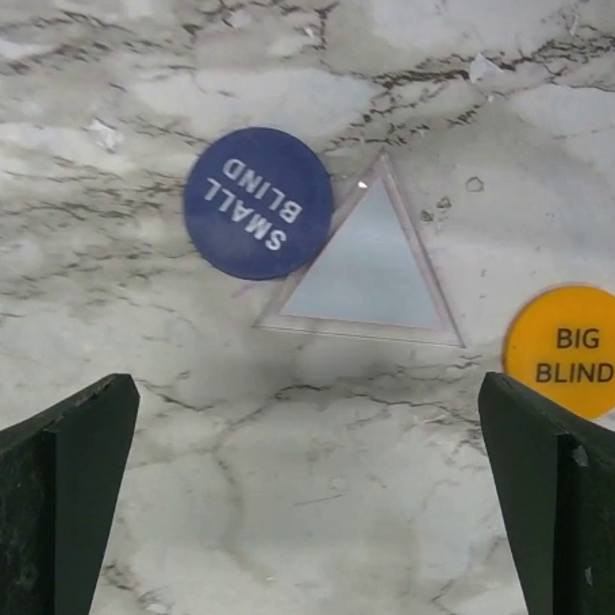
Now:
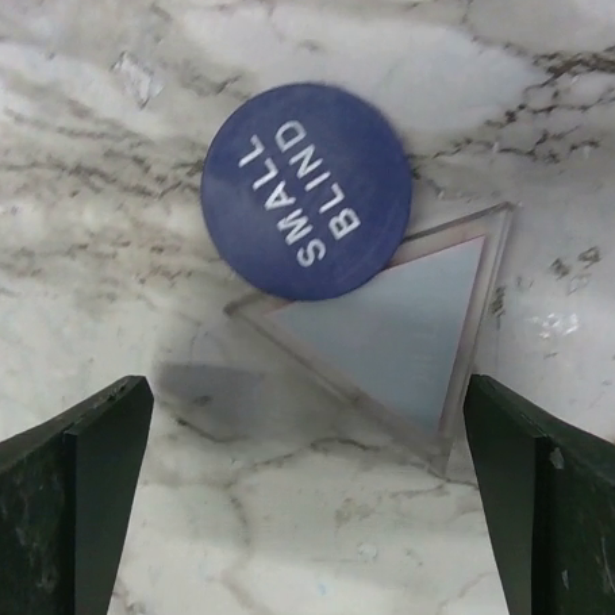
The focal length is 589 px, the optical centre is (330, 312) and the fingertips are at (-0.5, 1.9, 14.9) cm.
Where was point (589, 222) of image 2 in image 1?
[437, 180]
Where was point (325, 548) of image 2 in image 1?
[303, 491]
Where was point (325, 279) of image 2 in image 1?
[293, 254]
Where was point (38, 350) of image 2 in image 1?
[41, 361]
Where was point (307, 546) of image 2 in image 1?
[288, 493]
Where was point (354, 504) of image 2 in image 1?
[320, 443]
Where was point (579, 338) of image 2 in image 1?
[454, 265]
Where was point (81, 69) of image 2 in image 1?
[62, 133]
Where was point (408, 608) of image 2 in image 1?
[383, 533]
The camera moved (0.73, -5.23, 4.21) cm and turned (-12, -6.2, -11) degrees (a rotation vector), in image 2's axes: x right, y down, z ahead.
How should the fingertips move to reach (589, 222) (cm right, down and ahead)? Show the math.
Match in image 1: (437, 180)
Lens distortion: small
Without the rotation = (437, 180) rotated by (12, 6.2, 11) degrees = (553, 69)
Disparity in y = 69 − 222 = -153 px
Pixels from centre = 69 − 312 = -243 px
Depth = (focal length × move down − pixels from centre × move ahead) / disparity = (589 × (-5.23) − (-243) × 4.21) / (-153) = (-3080.47 − (-1023.03)) / (-153) = -2057.44 / (-153) = 13.4 cm
Right of the camera = (x − centre x) × depth / focal length = (589 − 330) × 13.4 / 589 = 5.9 cm
Down from the camera = (y − centre y) × depth / focal length = (222 − 312) × 13.4 / 589 = -2.0 cm
From the fingertips = (right, down, depth) − fingertips = (5.9, -2.0, 13.4) − (-0.5, 1.9, 14.9) = (6.4, -3.9, -1.5) cm
Would closing now pinch that exact spot? no
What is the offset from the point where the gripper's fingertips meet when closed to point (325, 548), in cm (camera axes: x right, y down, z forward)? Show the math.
Match in image 1: (303, 491)
Lens distortion: small
Without the rotation = (303, 491) rotated by (12, 6.2, 11) degrees = (346, 361)
Disparity in y = 361 − 548 = -187 px
Pixels from centre = 361 − 312 = 49 px
Depth = (focal length × move down − pixels from centre × move ahead) / disparity = (589 × (-5.23) − 49 × 4.21) / (-187) = (-3080.47 − 206.29) / (-187) = -3286.76 / (-187) = 17.6 cm
Right of the camera = (x − centre x) × depth / focal length = (325 − 330) × 17.6 / 589 = -0.1 cm
Down from the camera = (y − centre y) × depth / focal length = (548 − 312) × 17.6 / 589 = 7.1 cm
From the fingertips = (right, down, depth) − fingertips = (-0.1, 7.1, 17.6) − (-0.5, 1.9, 14.9) = (0.4, 5.2, 2.7) cm
Would closing now pinch that exact spot? no
